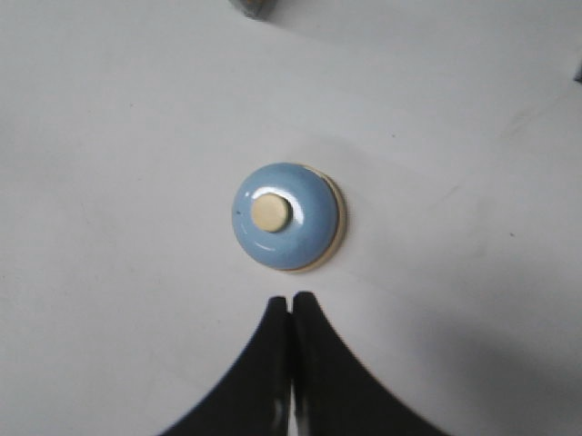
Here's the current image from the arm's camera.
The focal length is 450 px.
Checking: how far is pixel <339, 102> from pixel <416, 320>, in centimetres? Round it.
about 13 centimetres

From the camera, how far is pixel <142, 165>, in centimetres? Round it.
about 30 centimetres

Along the viewing direction, how far away is pixel <186, 268>, in centimetres? Round it.
about 28 centimetres

Need the farther of pixel <374, 314> and pixel <88, 228> from the camera.
pixel <88, 228>

Tell me the distance between pixel <486, 91> and pixel <186, 268>. Use centimetres. Round it.
about 21 centimetres

Depth to pixel <486, 91>, please. Use centimetres. Round it.
about 25 centimetres

In this picture, how far from the camera is pixel <339, 102>, in centimetres? Round it.
about 27 centimetres

